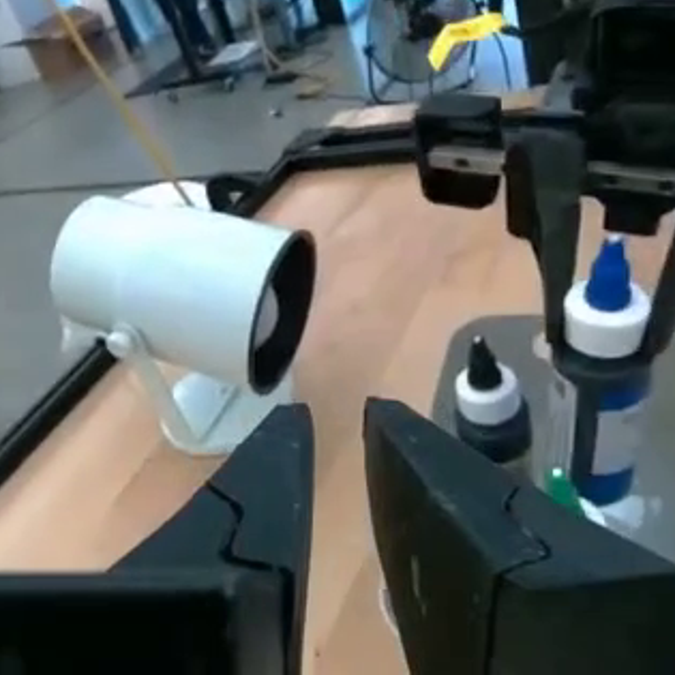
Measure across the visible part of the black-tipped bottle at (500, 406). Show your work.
Actual span ≈ 3.2 cm
Edges: (458, 409), (529, 405)
Span in the image = √((529 − 458)² + (409 − 405)²) = 71 px
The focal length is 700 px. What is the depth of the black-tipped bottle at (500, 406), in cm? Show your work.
Depth = focal length × actual span / span in the image = 700 × 3.2 / 71 = 31.5 cm
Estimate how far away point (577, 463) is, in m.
0.265
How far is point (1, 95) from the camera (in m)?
5.768
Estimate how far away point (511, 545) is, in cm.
6.2
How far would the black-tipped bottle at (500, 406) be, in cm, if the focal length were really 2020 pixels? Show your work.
Depth = focal length × actual span / span in the image = 2020 × 3.2 / 71 = 91.0 cm
